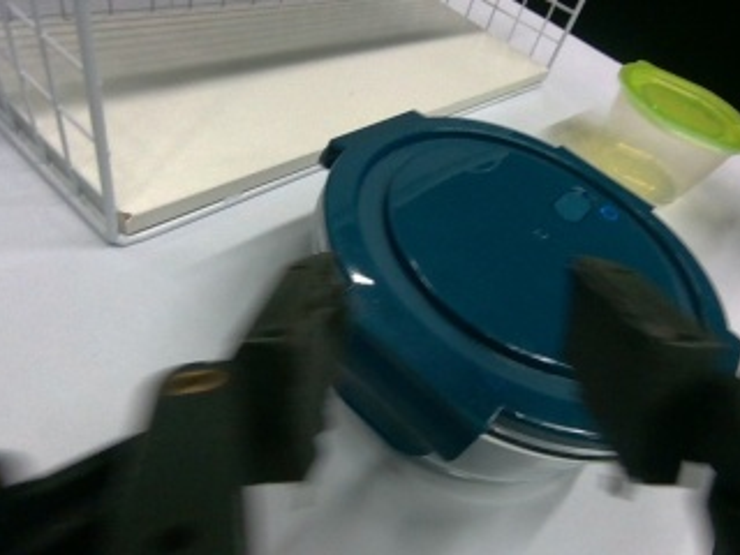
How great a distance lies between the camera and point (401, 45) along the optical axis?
1.271 feet

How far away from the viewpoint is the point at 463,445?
0.387ft

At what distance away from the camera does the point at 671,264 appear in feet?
0.594

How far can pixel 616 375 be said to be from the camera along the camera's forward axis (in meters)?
0.079

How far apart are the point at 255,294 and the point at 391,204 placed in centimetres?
7.9

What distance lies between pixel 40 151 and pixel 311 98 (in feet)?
0.460

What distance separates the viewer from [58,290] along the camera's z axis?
0.627 feet

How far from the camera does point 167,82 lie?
273 mm

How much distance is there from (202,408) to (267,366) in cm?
1.2

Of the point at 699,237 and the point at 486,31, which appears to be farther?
the point at 486,31

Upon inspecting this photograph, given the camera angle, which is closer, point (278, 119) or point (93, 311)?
point (93, 311)

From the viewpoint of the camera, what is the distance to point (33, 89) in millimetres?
239

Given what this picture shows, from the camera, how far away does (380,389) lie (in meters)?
0.128

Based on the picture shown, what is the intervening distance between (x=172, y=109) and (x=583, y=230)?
20.5 cm

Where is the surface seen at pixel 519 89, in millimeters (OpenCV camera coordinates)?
(126, -159, 416)

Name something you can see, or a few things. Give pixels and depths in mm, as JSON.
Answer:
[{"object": "teal-lidded tub", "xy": [496, 287], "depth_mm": 147}]

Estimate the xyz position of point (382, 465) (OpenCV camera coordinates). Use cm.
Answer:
(0.5, 6.6, 17.4)

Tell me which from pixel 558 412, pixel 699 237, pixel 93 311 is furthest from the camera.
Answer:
pixel 699 237
